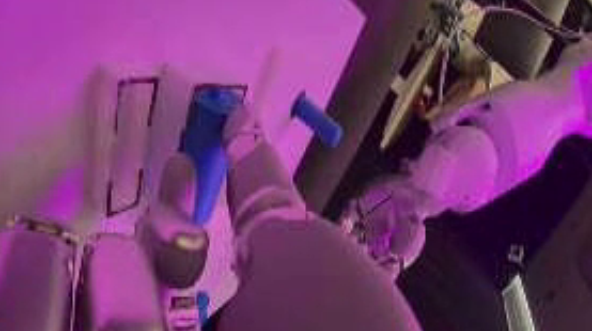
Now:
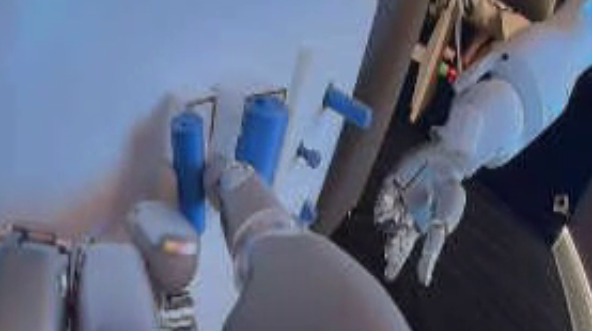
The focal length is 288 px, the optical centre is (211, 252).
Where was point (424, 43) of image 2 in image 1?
[404, 76]
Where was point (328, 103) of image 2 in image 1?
[296, 112]
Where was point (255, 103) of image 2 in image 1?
[206, 94]
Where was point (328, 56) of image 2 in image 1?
[302, 63]
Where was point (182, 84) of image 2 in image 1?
[123, 56]
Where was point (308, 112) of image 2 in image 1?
[273, 117]
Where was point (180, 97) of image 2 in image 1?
[117, 71]
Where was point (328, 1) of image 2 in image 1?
[311, 2]
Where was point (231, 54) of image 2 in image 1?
[188, 34]
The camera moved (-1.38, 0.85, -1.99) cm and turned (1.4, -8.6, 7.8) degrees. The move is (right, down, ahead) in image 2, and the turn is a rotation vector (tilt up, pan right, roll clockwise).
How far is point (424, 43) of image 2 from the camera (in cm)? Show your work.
In image 1: (404, 76)
Lens distortion: too large to triangulate
Estimated depth: about 112.3 cm
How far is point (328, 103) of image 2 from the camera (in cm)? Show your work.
In image 1: (296, 112)
Lens distortion: too large to triangulate
Estimated depth: about 23.2 cm
